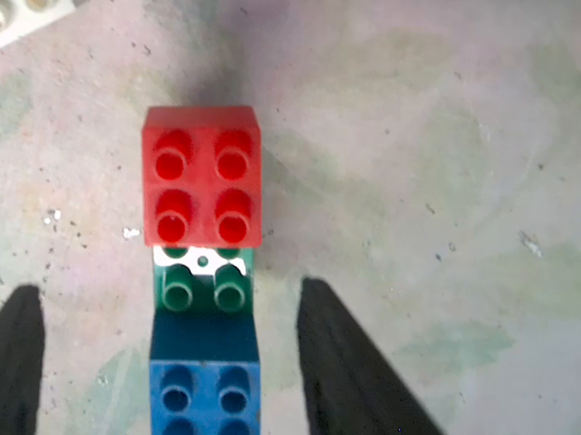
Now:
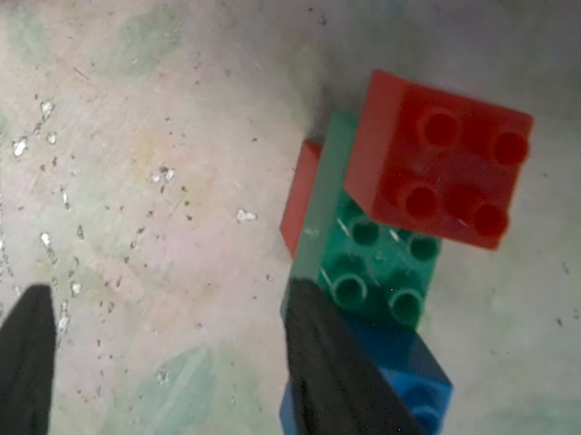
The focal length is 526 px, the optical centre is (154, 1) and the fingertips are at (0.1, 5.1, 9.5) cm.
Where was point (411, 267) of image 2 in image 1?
[228, 263]
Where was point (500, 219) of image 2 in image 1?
[240, 225]
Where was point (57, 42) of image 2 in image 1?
out of view
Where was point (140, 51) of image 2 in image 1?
[1, 119]
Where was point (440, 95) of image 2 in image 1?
[169, 135]
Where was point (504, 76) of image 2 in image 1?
[324, 54]
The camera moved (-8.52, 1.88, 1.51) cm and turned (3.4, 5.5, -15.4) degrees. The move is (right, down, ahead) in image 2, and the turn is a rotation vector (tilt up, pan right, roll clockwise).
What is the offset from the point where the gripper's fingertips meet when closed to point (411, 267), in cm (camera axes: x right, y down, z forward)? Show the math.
Same point in image 1: (228, 263)
Lens distortion: small
Corrected for the turn = (228, 263) rotated by (-3.4, -5.5, 15.4) degrees = (101, 306)
Parallax in x = 101 - 411 = -310 px
Pixels from centre = 101 - 154 = -53 px
Depth = (focal length · move right - pixels from centre · move ahead) / parallax = (526 · (-8.52) - (-53) · 1.51) / (-310) = (-4481.52 - (-80.03)) / (-310) = -4401.49 / (-310) = 14.2 cm
Right of the camera ≈ 6.9 cm
Down from the camera ≈ 6.7 cm
From the fingertips = (right, down, depth) - fingertips = (6.9, 6.7, 14.2) - (0.1, 5.1, 9.5) = (6.8, 1.6, 4.7) cm
If I closed now, would that point be between the fingertips? no
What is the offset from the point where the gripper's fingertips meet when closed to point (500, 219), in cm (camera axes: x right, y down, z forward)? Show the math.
Same point in image 1: (240, 225)
Lens distortion: small
Corrected for the turn = (240, 225) rotated by (-3.4, -5.5, 15.4) degrees = (123, 270)
Parallax in x = 123 - 500 = -377 px
Pixels from centre = 123 - 154 = -31 px
Depth = (focal length · move right - pixels from centre · move ahead) / parallax = (526 · (-8.52) - (-31) · 1.51) / (-377) = (-4481.52 - (-46.81)) / (-377) = -4434.71 / (-377) = 11.8 cm
Right of the camera ≈ 7.8 cm
Down from the camera ≈ 4.6 cm
From the fingertips = (right, down, depth) - fingertips = (7.8, 4.6, 11.8) - (0.1, 5.1, 9.5) = (7.7, -0.5, 2.3) cm
If I closed now, would that point be between the fingertips? no
